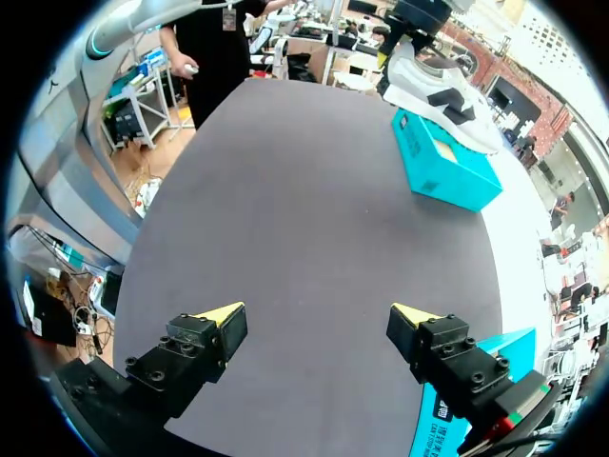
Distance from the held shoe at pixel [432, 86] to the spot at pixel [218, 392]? About 0.615 meters.
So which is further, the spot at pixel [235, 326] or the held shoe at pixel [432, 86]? The held shoe at pixel [432, 86].
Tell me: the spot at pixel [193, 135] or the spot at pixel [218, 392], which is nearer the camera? The spot at pixel [218, 392].
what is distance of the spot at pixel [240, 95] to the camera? About 0.600 meters.
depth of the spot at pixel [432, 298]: About 0.365 meters.
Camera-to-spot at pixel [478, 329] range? About 0.344 meters.
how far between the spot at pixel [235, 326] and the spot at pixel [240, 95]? About 0.817 meters.
